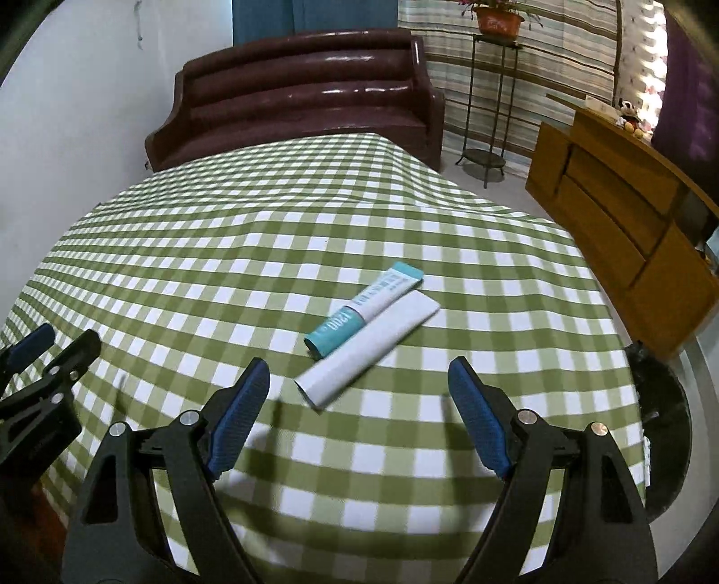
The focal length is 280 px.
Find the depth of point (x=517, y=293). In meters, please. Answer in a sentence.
Point (x=517, y=293) is at a depth of 0.170m.
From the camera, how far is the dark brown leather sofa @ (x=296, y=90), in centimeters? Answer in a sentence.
The dark brown leather sofa @ (x=296, y=90) sits 148.9cm from the camera.
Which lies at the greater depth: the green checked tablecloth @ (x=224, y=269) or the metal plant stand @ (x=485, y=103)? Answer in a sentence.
Depth comparison of the green checked tablecloth @ (x=224, y=269) and the metal plant stand @ (x=485, y=103): the farther is the metal plant stand.
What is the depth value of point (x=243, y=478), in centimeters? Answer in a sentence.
Relative to the camera, point (x=243, y=478) sits at a depth of 10.2cm.
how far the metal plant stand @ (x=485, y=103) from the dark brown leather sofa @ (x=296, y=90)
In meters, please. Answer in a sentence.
The actual distance between the metal plant stand @ (x=485, y=103) and the dark brown leather sofa @ (x=296, y=90) is close to 1.265m.
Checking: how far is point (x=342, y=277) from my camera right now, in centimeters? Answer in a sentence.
Looking through the camera, point (x=342, y=277) is about 18.8cm away.
